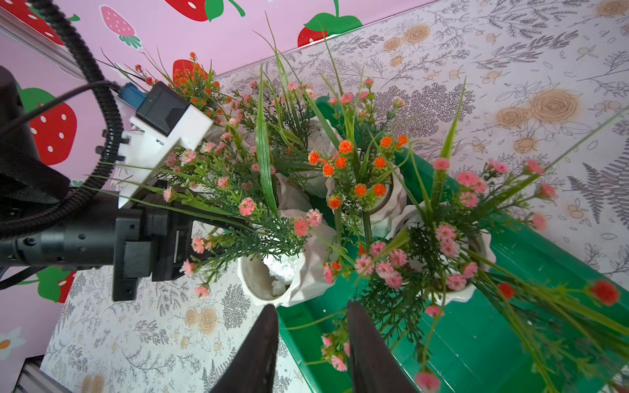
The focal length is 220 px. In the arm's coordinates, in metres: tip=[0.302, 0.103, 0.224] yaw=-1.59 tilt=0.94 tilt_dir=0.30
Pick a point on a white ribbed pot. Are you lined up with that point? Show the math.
White ribbed pot: at (409, 217)
Going straight down, the gripper lands at: (379, 305)
Offset right in the image ≈ 0.048 m
Offset up in the image ≈ 0.077 m
Image right, in the arm's axes = (cos(yaw), sin(yaw)) = (cos(-1.59), sin(-1.59)) = (-0.019, -1.000)
Image up, in the arm's axes = (-sin(yaw), cos(yaw)) = (1.000, -0.019)
Move = offset right × image right + offset up × image up = 0.048 × (-0.019, -1.000) + 0.077 × (1.000, -0.019) = (0.076, -0.049) m
New position = tip + move = (0.302, 0.103) + (0.076, -0.049) = (0.378, 0.054) m
Distance to move = √(0.076² + (-0.049)²) = 0.090 m
Lined up (within 0.02 m)? 0.090 ≥ 0.02, so no
